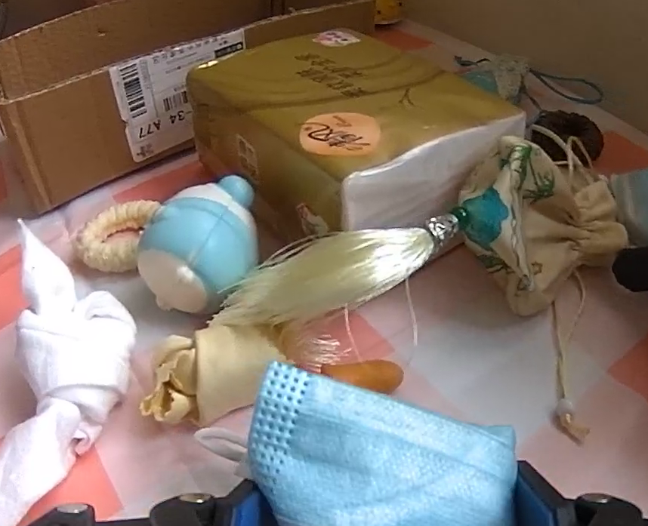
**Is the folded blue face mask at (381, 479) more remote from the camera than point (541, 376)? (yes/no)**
no

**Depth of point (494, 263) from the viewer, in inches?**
8.0 in

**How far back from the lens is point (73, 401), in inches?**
6.5 in

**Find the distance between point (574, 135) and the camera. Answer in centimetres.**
29.5 cm

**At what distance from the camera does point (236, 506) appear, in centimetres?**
10.2 cm

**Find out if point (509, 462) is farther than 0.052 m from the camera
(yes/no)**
yes

